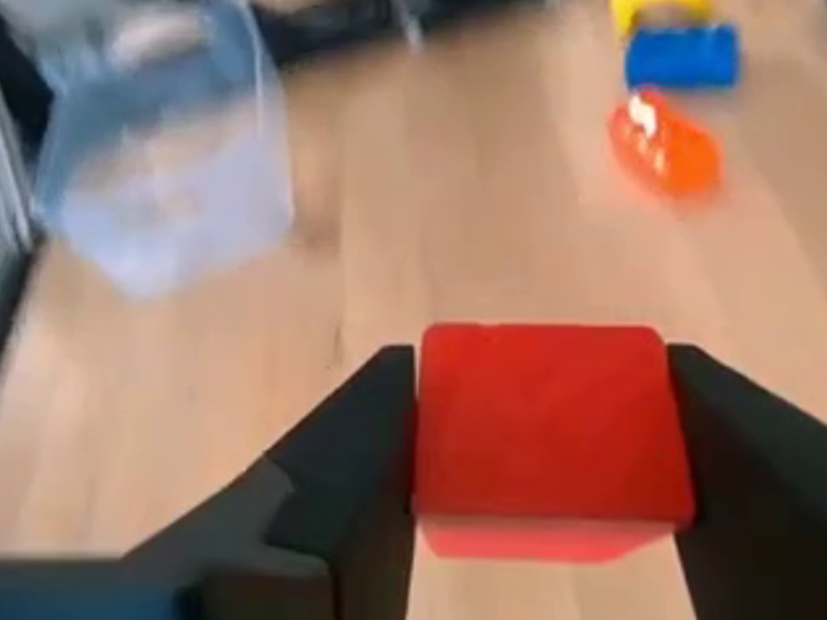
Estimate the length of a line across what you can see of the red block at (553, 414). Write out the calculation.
Real size: about 2.3 cm
Opposite edges: (553, 328), (553, 532)
Apparent size = 532 - 328 = 204 px
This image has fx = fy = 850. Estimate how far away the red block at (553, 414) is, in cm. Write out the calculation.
Depth = focal length * real size / apparent size = 850 * 2.3 / 204 = 9.6 cm
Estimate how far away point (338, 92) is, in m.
0.62
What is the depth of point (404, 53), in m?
0.63
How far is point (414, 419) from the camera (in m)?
0.09
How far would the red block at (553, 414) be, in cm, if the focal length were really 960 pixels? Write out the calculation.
Depth = focal length * real size / apparent size = 960 * 2.3 / 204 = 10.8 cm
